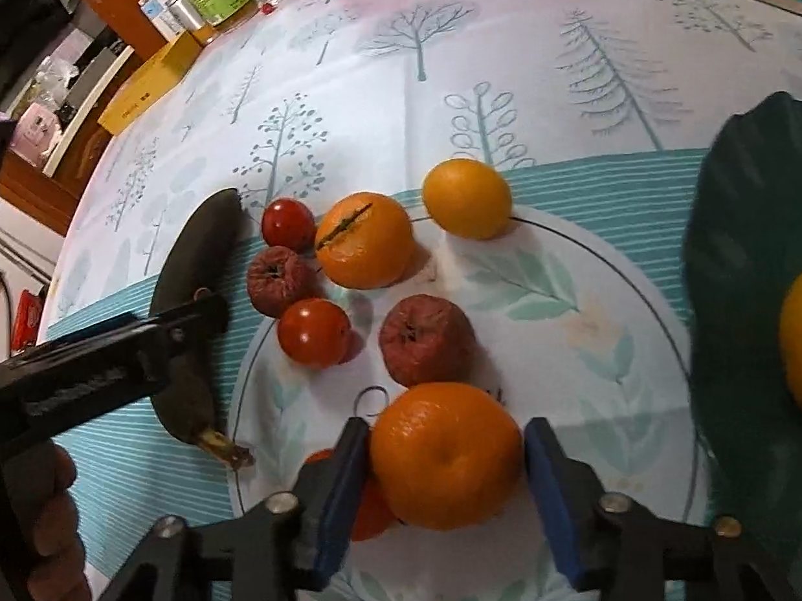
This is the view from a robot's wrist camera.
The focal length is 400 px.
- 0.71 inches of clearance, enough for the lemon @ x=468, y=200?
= no
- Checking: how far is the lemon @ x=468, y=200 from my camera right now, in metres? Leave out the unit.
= 0.138
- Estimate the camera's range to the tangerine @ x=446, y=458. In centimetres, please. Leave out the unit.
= 10.0
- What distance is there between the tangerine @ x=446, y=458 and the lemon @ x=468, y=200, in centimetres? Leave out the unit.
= 8.9
